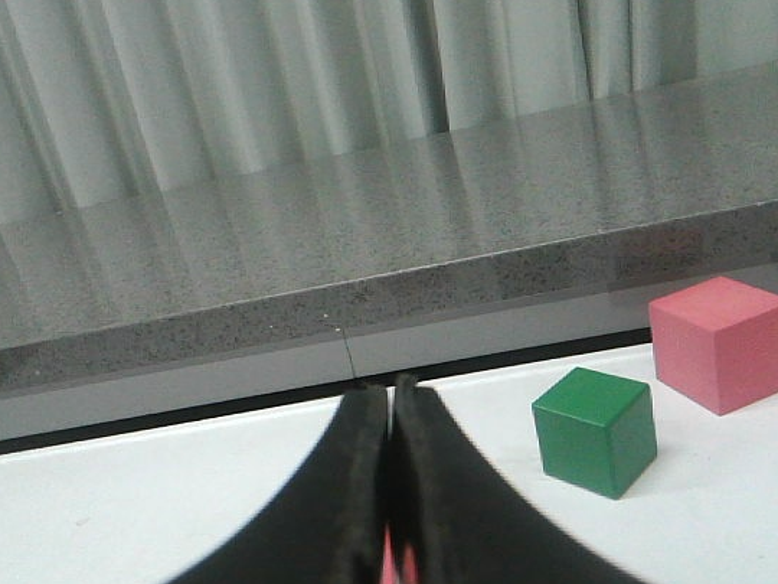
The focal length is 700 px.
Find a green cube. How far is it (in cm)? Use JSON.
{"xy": [594, 418], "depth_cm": 38.9}
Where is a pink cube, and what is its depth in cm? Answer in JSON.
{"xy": [722, 330], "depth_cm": 43.0}
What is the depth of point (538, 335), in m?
0.566
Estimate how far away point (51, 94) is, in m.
1.147
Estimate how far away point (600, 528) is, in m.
0.383
